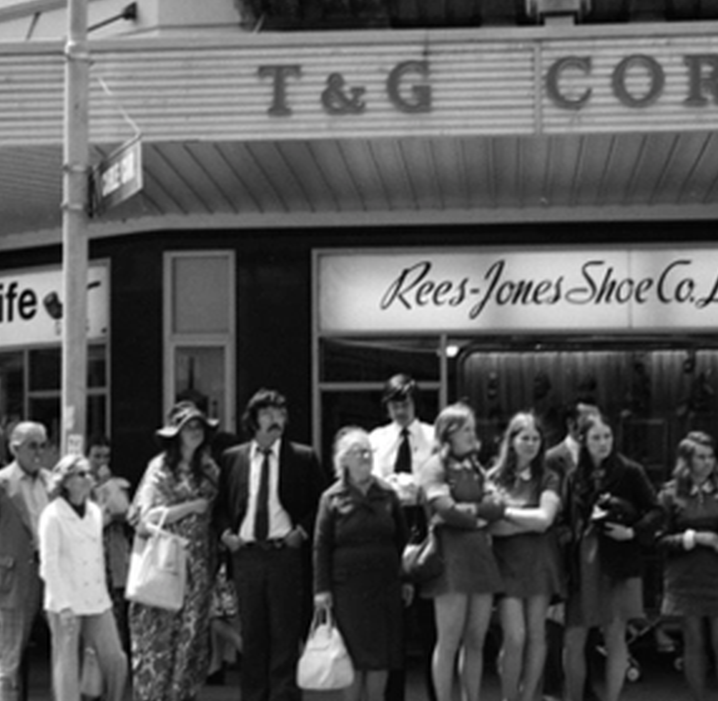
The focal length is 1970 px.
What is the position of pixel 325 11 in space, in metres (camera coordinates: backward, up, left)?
(-16.68, 2.86, 0.29)

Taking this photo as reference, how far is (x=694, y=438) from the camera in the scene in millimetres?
12408

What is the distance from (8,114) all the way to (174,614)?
4.69m

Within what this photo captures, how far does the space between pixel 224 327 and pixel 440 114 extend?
360 centimetres

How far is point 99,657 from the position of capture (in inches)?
499

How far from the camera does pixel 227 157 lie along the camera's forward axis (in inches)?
602

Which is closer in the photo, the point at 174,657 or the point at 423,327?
the point at 174,657

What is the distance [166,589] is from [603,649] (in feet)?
9.09

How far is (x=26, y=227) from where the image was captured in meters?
18.5

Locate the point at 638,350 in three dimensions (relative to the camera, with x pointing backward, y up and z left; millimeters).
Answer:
(-17172, -3, -2403)

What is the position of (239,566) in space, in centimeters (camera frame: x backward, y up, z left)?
(-1238, -136, 75)

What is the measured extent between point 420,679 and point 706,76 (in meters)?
5.24

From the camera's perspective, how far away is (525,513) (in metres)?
11.9

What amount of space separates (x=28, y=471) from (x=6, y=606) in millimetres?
929

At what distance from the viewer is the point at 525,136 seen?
48.3 ft

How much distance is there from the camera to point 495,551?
1207cm

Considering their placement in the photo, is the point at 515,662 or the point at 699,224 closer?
the point at 515,662

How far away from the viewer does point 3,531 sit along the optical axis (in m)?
12.7

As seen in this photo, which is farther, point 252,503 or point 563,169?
point 563,169

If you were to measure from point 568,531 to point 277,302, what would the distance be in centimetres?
550

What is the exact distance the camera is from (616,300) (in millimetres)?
17104
